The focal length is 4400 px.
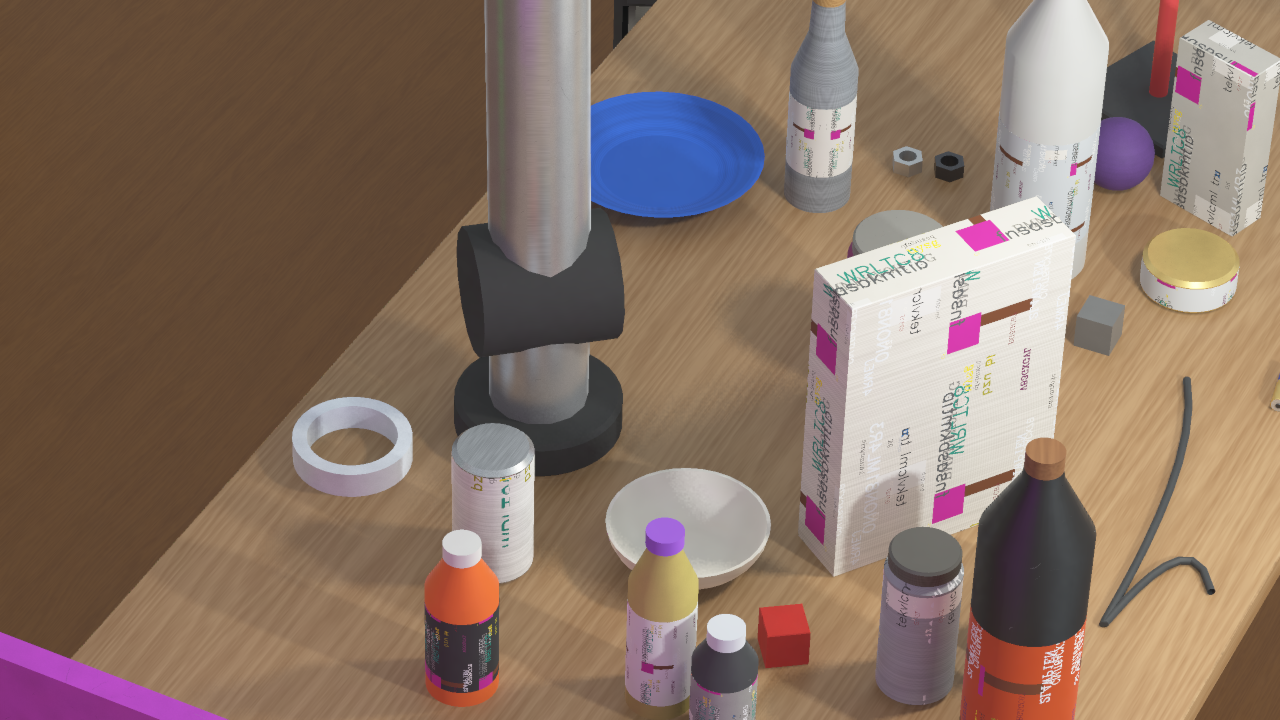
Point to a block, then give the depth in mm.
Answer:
[1099,325], 3791 mm

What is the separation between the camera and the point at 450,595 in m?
3.386

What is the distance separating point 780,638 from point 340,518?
0.396 meters

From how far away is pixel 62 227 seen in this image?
5.017 meters

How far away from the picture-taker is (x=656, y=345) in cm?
380.3

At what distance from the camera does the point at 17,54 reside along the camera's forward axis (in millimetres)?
5274

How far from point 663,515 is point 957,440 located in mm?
253

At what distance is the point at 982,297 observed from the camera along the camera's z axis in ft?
11.379

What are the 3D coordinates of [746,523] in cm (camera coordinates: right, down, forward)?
(8.7, 13.4, 360.0)

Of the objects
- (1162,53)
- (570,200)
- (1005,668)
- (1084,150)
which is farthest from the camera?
(1162,53)

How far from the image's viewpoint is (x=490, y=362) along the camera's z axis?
3666 mm

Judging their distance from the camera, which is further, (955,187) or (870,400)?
(955,187)

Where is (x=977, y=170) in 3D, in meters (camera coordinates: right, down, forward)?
(0.307, -0.173, 4.008)

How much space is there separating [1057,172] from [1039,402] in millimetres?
297

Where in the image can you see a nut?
(949,166)

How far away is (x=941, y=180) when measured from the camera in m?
3.995

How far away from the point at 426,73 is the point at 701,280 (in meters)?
1.450

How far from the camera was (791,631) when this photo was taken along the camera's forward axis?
11.407 ft

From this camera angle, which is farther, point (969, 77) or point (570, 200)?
point (969, 77)
